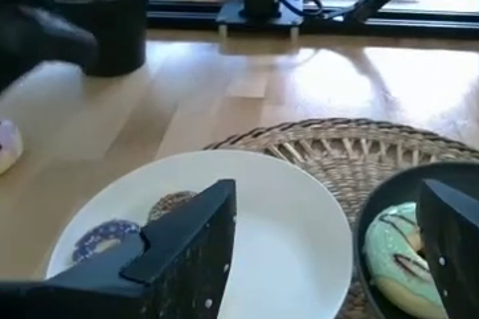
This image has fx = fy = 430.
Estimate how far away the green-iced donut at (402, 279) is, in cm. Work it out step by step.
Real span ≈ 6.5 cm
Edge pixels: (385, 211), (414, 315)
Span in the image = sqrt((414 - 385)^2 + (315 - 211)^2) = 108 px
Depth = focal length * real span / span in the image = 430 * 6.5 / 108 = 25.9 cm
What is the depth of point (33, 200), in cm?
33.1
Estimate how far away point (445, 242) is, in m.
0.091
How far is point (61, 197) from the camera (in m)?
0.335
